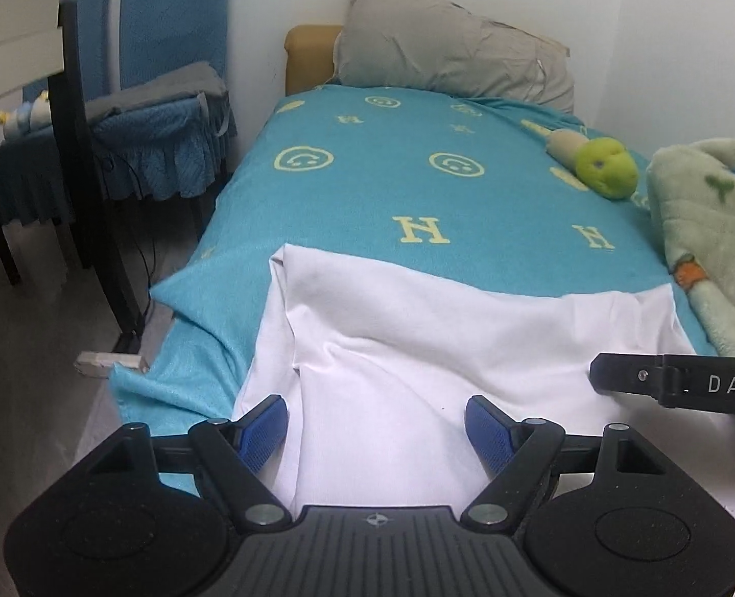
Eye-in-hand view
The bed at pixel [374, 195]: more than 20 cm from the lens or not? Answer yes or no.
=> yes
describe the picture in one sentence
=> A gripper with two blue-padded fingers is in front of a white cloth on a bed, with a pillow and soft toys further back and a chair off to the left.
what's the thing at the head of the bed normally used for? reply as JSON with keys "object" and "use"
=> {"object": "pillow", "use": "supporting the head while sleeping"}
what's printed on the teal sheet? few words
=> yellow smiley faces and letter H's
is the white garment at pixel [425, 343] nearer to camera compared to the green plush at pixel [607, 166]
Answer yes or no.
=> yes
